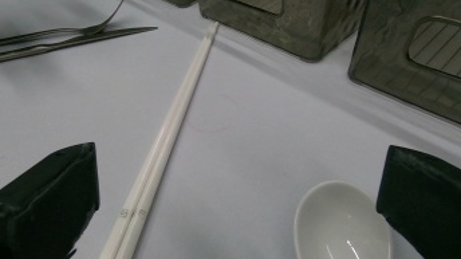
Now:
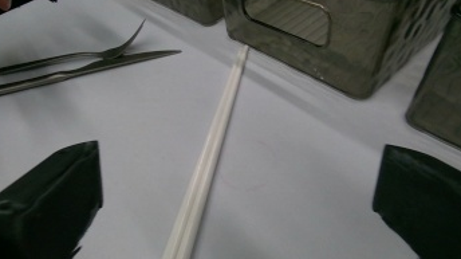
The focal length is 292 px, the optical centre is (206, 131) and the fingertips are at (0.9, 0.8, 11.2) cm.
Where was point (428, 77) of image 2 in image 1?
[361, 36]
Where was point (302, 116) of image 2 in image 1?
[262, 76]
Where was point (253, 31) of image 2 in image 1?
[223, 8]
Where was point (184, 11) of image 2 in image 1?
out of view
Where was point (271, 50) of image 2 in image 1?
[238, 24]
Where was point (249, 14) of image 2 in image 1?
out of view
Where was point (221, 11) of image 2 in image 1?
out of view
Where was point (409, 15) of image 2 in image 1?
out of view
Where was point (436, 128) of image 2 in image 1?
[371, 81]
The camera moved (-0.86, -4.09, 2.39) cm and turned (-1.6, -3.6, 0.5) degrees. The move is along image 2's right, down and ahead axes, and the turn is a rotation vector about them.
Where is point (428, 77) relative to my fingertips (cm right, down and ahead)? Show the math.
In image 1: (361, 36)
Lens distortion: small
Without the rotation = (361, 36) rotated by (1.6, 3.6, -0.5) degrees = (386, 22)
Parallax in y = 22 − 77 = -55 px
Pixels from centre = 22 − 131 = -109 px
Depth = (focal length × move down − pixels from centre × move ahead) ÷ parallax = (292 × (-4.09) − (-109) × 2.39) ÷ (-55) = (-1194.28 − (-260.51)) ÷ (-55) = -933.77 ÷ (-55) = 17.0 cm
Right of the camera ≈ 13.1 cm
Down from the camera ≈ -3.2 cm
Offset = (right, down, depth) − fingertips = (13.1, -3.2, 17.0) − (0.9, 0.8, 11.2) = (12.2, -4.0, 5.8) cm
Is that point where the fingertips would close? no
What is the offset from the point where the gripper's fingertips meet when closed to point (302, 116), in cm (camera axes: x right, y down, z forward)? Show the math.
In image 1: (262, 76)
Lens distortion: small
Without the rotation = (262, 76) rotated by (1.6, 3.6, -0.5) degrees = (281, 66)
Parallax in y = 66 − 116 = -50 px
Pixels from centre = 66 − 131 = -65 px
Depth = (focal length × move down − pixels from centre × move ahead) ÷ parallax = (292 × (-4.09) − (-65) × 2.39) ÷ (-50) = (-1194.28 − (-155.35)) ÷ (-50) = -1038.93 ÷ (-50) = 20.8 cm
Right of the camera = (x − centre x) × depth ÷ focal length = (302 − 206) × 20.8 ÷ 292 = 6.8 cm
Down from the camera = (y − centre y) × depth ÷ focal length = (116 − 131) × 20.8 ÷ 292 = -1.1 cm
Offset = (right, down, depth) − fingertips = (6.8, -1.1, 20.8) − (0.9, 0.8, 11.2) = (5.9, -1.9, 9.6) cm
Is that point where the fingertips would close? no
